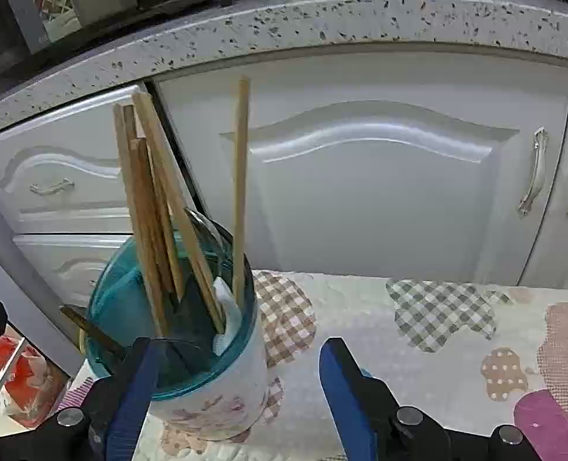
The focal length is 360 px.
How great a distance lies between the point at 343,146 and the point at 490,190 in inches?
6.87

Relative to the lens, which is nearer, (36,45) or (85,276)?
(36,45)

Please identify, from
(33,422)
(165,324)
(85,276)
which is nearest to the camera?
(165,324)

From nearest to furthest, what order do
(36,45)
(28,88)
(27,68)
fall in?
(28,88), (36,45), (27,68)

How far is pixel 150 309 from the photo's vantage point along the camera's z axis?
0.827ft

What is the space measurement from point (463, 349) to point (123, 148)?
31.6 cm

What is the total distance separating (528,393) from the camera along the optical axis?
9.12 inches

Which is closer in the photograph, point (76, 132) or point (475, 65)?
point (475, 65)

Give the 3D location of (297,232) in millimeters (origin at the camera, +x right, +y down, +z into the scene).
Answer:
(17, 3, 463)

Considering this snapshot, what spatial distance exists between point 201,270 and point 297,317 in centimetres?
12.8

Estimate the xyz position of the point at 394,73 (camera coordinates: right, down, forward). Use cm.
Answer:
(10.4, -14.3, 29.7)

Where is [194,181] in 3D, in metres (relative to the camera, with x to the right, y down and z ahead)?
(-0.111, -0.063, 0.441)

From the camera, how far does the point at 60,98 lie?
355mm

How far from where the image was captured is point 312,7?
0.836ft

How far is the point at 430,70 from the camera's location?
285mm

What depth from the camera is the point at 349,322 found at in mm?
322

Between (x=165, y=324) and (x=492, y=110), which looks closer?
(x=165, y=324)

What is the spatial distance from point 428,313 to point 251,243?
0.864 feet

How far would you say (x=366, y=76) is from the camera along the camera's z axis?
0.305 meters

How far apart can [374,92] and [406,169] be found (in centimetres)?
9.2

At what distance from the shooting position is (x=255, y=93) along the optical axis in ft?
1.120

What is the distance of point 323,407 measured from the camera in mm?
265

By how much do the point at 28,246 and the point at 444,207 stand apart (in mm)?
719
